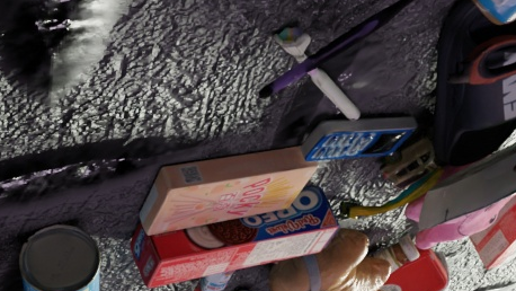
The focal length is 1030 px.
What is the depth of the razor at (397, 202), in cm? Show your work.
Opposite edges: (339, 214), (440, 178)
Actual size across the line of sight ≈ 11.9 cm
Size in the image = √((440 − 339)² + (214 − 178)²) = 107 px
Depth = focal length × actual size ÷ size in the image = 1030 × 11.9 ÷ 107 = 114.6 cm
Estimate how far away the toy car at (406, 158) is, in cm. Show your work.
Opposite edges: (382, 177), (433, 147)
Actual size across the line of sight ≈ 6.4 cm
Size in the image = √((433 − 382)² + (177 − 147)²) = 59 px
Depth = focal length × actual size ÷ size in the image = 1030 × 6.4 ÷ 59 = 111.7 cm
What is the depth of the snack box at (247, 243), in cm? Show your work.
Opposite edges: (133, 258), (334, 215)
Actual size across the line of sight ≈ 21.0 cm
Size in the image = √((334 − 133)² + (258 − 215)²) = 206 px
Depth = focal length × actual size ÷ size in the image = 1030 × 21.0 ÷ 206 = 105.0 cm
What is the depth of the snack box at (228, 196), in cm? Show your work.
Opposite edges: (143, 203), (317, 168)
Actual size across the line of sight ≈ 16.9 cm
Size in the image = √((317 − 143)² + (203 − 168)²) = 177 px
Depth = focal length × actual size ÷ size in the image = 1030 × 16.9 ÷ 177 = 98.3 cm
